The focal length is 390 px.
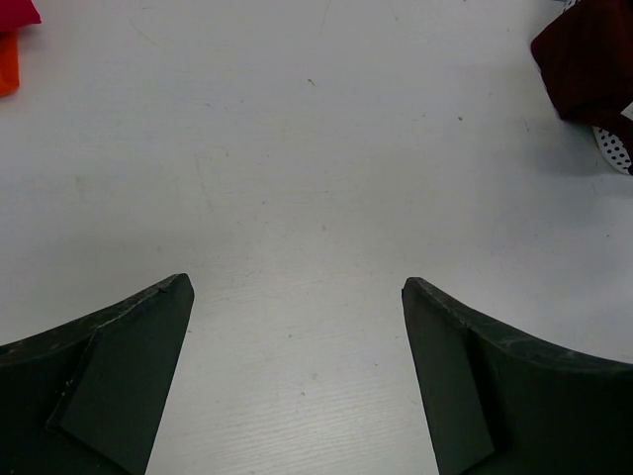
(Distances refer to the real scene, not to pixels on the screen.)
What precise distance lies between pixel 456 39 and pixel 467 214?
26.2 centimetres

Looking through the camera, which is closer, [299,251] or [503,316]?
[299,251]

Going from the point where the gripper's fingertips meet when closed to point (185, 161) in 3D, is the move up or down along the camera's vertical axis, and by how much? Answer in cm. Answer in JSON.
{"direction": "up", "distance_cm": 9.7}

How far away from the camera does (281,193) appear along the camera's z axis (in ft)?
1.352

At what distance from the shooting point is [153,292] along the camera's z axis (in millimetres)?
123

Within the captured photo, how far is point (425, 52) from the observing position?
0.520 m

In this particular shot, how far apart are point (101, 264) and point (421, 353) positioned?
31.4 centimetres

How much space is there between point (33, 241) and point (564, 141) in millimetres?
665

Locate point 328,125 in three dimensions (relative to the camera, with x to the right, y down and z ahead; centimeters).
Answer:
(2.3, -13.4, 44.9)

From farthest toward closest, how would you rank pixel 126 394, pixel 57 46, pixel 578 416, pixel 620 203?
1. pixel 620 203
2. pixel 57 46
3. pixel 126 394
4. pixel 578 416

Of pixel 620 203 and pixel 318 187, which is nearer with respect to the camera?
pixel 318 187

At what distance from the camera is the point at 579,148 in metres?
0.561

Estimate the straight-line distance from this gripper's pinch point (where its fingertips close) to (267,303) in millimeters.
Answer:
238

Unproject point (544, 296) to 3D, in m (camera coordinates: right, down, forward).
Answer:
(0.293, 0.068, 0.478)

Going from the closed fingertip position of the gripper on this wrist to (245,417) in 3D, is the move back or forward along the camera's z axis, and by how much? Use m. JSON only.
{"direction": "forward", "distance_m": 0.200}

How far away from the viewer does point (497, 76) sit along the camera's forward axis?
549mm

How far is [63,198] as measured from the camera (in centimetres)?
35.1

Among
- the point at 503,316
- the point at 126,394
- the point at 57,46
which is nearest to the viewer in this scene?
the point at 126,394

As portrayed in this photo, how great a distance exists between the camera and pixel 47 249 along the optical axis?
33.7 cm

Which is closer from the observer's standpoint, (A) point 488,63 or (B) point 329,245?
(B) point 329,245

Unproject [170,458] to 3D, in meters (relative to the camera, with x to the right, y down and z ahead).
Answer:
(-0.117, 0.184, 0.325)

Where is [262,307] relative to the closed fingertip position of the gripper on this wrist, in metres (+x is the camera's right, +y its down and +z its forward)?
(-0.040, 0.047, 0.229)

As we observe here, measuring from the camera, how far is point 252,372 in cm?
36.1

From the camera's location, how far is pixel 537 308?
47.1 centimetres

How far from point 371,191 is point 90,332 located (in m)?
0.383

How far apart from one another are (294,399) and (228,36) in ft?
1.304

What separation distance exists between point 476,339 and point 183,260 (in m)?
0.322
